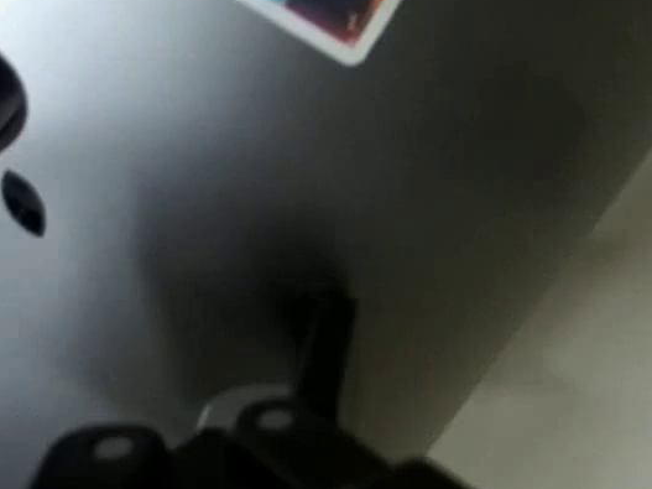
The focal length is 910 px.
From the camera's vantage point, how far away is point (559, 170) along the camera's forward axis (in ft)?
0.550

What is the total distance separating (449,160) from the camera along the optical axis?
16.2 cm

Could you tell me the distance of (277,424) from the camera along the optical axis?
114mm

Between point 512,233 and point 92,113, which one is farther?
point 512,233

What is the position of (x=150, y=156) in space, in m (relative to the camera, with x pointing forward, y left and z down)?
(0.153, 0.028, -0.014)

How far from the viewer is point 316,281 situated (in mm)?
168

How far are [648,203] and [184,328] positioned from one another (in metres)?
0.096

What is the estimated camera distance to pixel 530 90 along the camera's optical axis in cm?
15.8

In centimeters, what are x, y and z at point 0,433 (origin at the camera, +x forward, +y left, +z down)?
(17.2, 5.8, 3.4)

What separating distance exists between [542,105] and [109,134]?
7.4cm

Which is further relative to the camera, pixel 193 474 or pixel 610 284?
pixel 610 284

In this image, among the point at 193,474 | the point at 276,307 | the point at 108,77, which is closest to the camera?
the point at 193,474

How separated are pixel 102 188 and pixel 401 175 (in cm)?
5.0

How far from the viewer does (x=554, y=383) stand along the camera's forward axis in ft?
0.650

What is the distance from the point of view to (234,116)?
15.2 centimetres

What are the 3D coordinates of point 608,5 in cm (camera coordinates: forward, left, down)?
(15.4, -4.9, -4.2)

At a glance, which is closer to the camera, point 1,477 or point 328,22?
point 328,22

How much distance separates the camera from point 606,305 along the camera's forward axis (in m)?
0.191

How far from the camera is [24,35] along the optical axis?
5.59 inches

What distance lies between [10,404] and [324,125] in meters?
0.075

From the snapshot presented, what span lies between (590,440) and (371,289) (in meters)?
0.075

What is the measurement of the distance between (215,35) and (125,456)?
6.9 cm

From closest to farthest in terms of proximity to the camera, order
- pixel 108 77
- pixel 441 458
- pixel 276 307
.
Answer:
pixel 108 77, pixel 276 307, pixel 441 458
